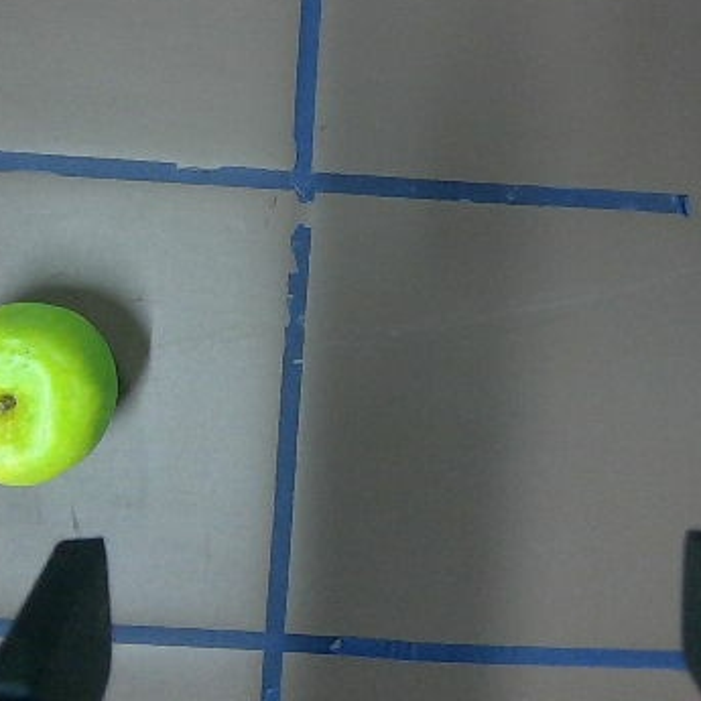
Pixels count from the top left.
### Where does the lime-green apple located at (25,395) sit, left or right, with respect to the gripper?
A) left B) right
A)

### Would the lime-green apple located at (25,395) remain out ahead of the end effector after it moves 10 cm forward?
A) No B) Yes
B)

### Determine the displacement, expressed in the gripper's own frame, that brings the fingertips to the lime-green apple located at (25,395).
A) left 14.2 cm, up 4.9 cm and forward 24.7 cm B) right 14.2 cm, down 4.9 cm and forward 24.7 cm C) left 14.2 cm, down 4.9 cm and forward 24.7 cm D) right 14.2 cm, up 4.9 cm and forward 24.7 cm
C)

